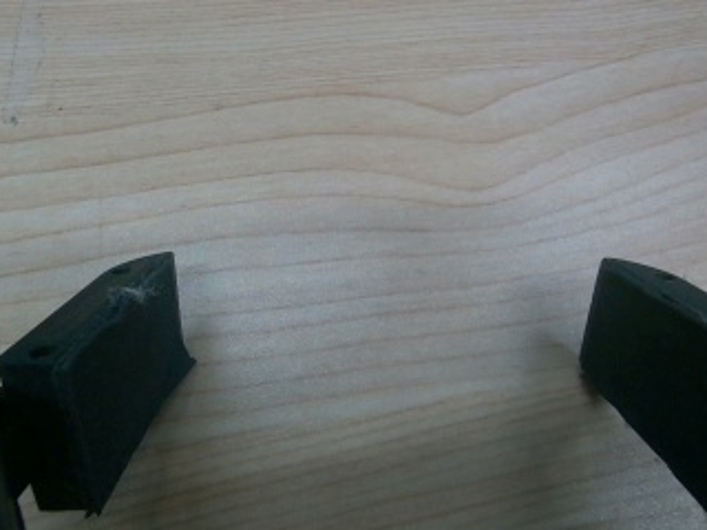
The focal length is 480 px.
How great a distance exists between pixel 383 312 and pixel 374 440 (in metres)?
0.03

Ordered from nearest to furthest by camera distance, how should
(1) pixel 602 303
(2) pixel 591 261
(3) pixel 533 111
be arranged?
1. (1) pixel 602 303
2. (2) pixel 591 261
3. (3) pixel 533 111

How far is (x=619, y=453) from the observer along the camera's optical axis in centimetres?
9.3

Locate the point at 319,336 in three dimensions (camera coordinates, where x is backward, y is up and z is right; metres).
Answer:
(-0.101, -0.015, -0.007)

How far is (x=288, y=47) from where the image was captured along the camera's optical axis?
14.0cm

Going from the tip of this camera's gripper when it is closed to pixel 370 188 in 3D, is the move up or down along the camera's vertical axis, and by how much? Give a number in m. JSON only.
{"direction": "up", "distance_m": 0.025}

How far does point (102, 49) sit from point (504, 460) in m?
0.15

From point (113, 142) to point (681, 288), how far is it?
0.414ft

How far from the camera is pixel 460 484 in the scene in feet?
0.29

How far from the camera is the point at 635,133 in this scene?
12.9 cm

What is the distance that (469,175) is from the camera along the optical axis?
12.1 cm

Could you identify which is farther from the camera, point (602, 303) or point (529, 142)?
point (529, 142)

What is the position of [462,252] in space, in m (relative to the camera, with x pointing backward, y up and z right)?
(-0.111, 0.003, 0.025)

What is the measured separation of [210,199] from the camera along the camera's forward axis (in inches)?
4.54

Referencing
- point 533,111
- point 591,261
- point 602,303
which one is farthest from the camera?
point 533,111

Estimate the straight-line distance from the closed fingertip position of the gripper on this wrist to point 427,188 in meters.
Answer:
0.03

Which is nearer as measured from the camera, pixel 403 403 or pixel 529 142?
pixel 403 403

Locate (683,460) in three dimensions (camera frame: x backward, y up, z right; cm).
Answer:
(-6.5, -2.6, 4.4)

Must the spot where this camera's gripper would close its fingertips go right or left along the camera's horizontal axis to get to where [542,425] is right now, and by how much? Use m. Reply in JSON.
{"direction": "right", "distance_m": 0.030}

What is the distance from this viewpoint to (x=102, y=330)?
65 mm

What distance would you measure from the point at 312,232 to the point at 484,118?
0.06 m

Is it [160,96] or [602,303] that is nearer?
[602,303]

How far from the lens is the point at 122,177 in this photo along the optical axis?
11.7 cm

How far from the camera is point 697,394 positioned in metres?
0.06

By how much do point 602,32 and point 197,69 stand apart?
122 mm

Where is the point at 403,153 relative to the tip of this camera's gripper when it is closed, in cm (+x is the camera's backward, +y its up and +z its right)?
(-1.1, 3.5, 0.6)
